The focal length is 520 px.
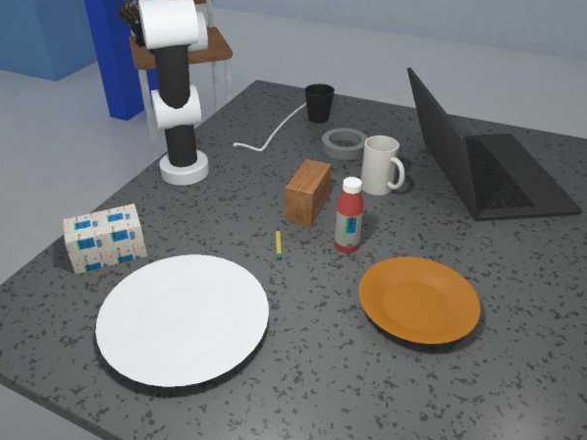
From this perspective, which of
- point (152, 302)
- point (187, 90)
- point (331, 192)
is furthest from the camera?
point (331, 192)

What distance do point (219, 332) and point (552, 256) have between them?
59.2 cm

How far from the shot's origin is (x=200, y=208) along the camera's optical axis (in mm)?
1029

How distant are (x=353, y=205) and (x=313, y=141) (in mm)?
414

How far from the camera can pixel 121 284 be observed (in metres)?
0.830

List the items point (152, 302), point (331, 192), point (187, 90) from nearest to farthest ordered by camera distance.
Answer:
point (152, 302), point (187, 90), point (331, 192)

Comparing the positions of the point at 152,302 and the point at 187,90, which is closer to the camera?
the point at 152,302

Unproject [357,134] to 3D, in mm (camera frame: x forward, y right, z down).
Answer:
(1226, 151, -203)

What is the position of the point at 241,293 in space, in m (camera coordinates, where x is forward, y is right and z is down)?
(0.832, -0.084, 0.118)

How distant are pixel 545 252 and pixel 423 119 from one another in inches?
15.06

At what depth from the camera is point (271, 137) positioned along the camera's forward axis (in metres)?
1.250

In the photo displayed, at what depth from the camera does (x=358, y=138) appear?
1227 mm

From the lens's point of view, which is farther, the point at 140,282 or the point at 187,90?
the point at 187,90

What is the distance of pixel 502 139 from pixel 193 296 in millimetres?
820

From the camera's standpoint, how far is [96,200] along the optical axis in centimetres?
216.6

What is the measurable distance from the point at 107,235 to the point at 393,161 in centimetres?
55.2

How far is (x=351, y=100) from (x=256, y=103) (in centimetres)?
26.2

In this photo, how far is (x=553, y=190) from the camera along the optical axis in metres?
1.071

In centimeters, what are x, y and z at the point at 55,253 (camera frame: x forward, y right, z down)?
(91.7, -43.4, 6.2)

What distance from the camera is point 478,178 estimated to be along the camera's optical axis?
3.611 ft

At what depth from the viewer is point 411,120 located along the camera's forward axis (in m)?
1.334

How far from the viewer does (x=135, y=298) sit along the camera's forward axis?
2.699ft
